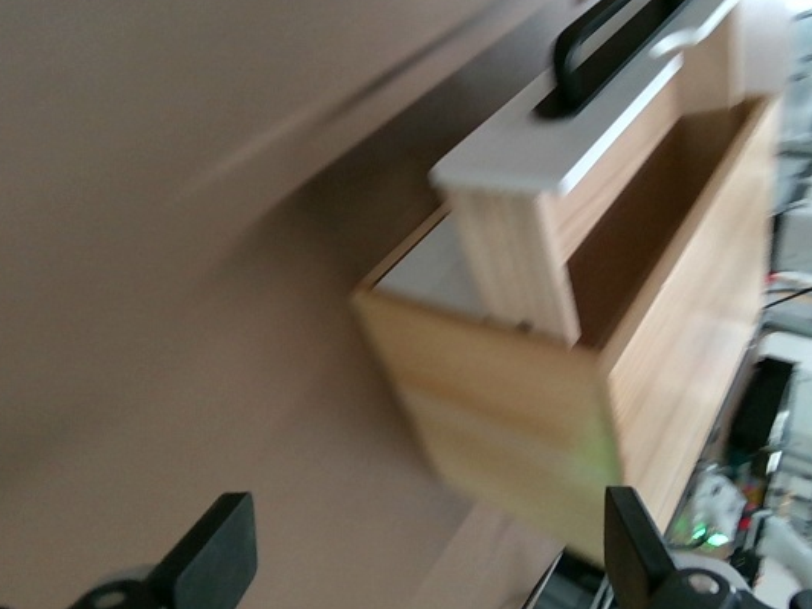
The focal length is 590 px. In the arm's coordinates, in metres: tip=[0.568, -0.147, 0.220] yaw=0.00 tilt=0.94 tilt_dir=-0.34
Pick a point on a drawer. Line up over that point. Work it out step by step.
Drawer: pixel (588, 133)
Going straight down, the gripper lands at: (91, 310)
Offset right in the picture ≈ 0.179 m
Offset up in the picture ≈ 0.078 m
Picture right, in the arm's axes = (cos(yaw), sin(yaw)) = (cos(0.00), sin(0.00)) = (1.000, 0.000)
Picture up, in the arm's axes = (-sin(yaw), cos(yaw)) = (0.000, 1.000)
Move = offset right × picture right + offset up × picture up = 0.179 × (1.000, 0.000) + 0.078 × (0.000, 1.000) = (0.179, 0.078) m
Target = tip + move = (0.568, -0.147) + (0.179, 0.078) = (0.747, -0.069) m
Distance to move = √(0.179² + 0.078²) = 0.195 m
Lined up already (within 0.02 m)? 0.195 ≥ 0.02, so no
